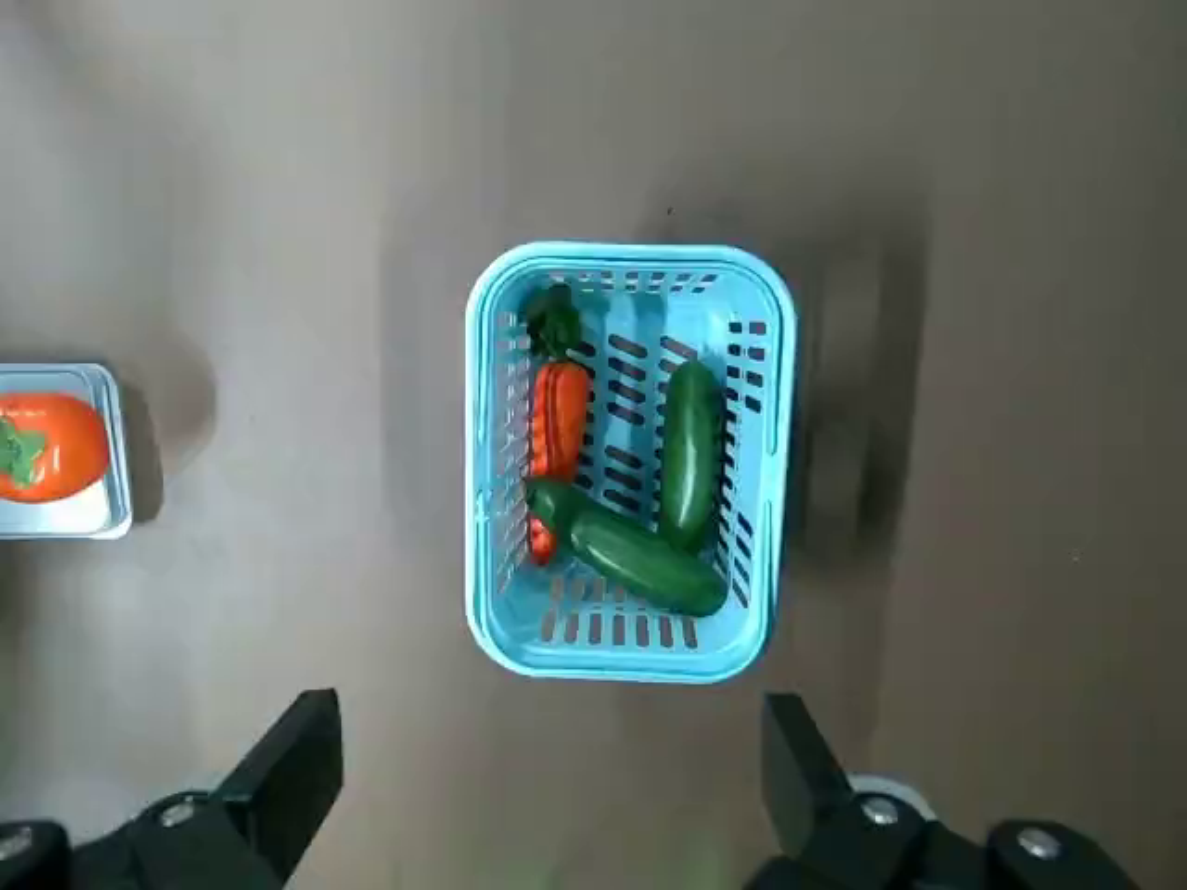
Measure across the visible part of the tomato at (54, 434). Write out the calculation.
True span ≈ 7.8 cm
Opposite edges: (54, 394), (54, 499)
Apparent span = 499 - 394 = 105 px
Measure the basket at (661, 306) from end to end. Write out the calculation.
True span ≈ 26.8 cm
Opposite edges: (620, 678), (633, 244)
Apparent span = sqrt((633 - 620)^2 + (678 - 244)^2) = 434 px
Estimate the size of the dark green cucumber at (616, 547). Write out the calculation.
True span ≈ 16.5 cm
Opposite edges: (527, 497), (721, 606)
Apparent span = sqrt((721 - 527)^2 + (606 - 497)^2) = 223 px
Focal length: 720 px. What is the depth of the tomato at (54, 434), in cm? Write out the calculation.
Depth = focal length * true span / apparent span = 720 * 7.8 / 105 = 53.5 cm
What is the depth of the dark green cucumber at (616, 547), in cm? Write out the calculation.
Depth = focal length * true span / apparent span = 720 * 16.5 / 223 = 53.3 cm
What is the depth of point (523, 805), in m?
0.653
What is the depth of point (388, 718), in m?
0.643
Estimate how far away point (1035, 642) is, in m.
0.610
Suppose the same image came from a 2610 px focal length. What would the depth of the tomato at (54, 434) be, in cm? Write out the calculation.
Depth = focal length * true span / apparent span = 2610 * 7.8 / 105 = 193.9 cm
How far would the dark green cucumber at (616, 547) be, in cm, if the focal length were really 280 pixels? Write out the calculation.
Depth = focal length * true span / apparent span = 280 * 16.5 / 223 = 20.7 cm
